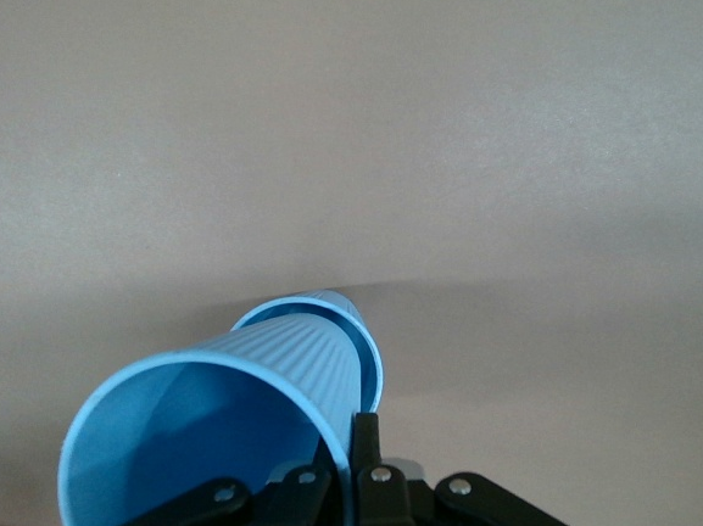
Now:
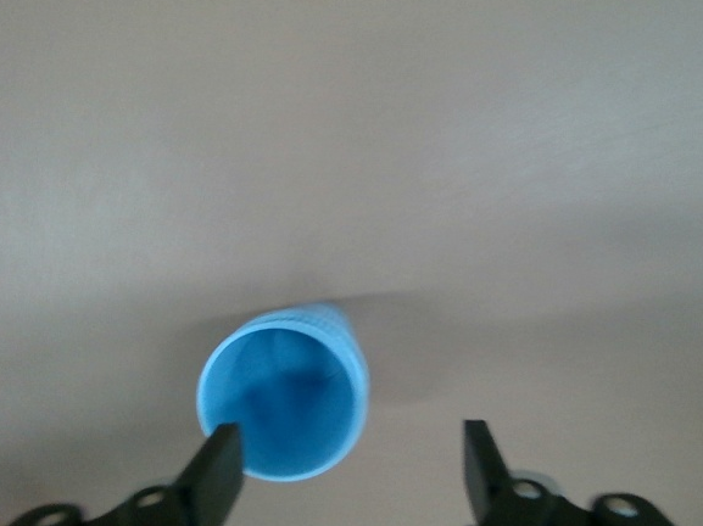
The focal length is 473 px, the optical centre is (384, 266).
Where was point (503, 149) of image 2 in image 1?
[527, 130]
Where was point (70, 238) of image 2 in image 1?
[65, 217]
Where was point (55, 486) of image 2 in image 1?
[47, 480]
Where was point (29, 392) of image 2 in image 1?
[21, 381]
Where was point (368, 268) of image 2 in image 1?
[382, 254]
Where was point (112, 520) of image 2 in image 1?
on the gripper
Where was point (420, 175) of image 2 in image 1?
[439, 157]
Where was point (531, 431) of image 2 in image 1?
[550, 428]
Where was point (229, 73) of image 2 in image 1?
[238, 44]
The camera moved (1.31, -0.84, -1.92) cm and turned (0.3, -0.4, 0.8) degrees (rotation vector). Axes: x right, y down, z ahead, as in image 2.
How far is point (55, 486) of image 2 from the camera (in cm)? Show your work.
In image 1: (47, 480)
Lens distortion: small
Corrected for the turn = (47, 480) rotated by (-0.3, 0.4, -0.8) degrees = (54, 487)
Disparity in x = 54 − 55 = -1 px, too small to triangulate
Depth by eye ≈ 38.3 cm
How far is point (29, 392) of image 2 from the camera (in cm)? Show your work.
In image 1: (21, 381)
Lens distortion: small
Corrected for the turn = (21, 381) rotated by (-0.3, 0.4, -0.8) degrees = (27, 388)
Disparity in y = 388 − 392 = -4 px, too small to triangulate
Depth by eye ≈ 37.3 cm
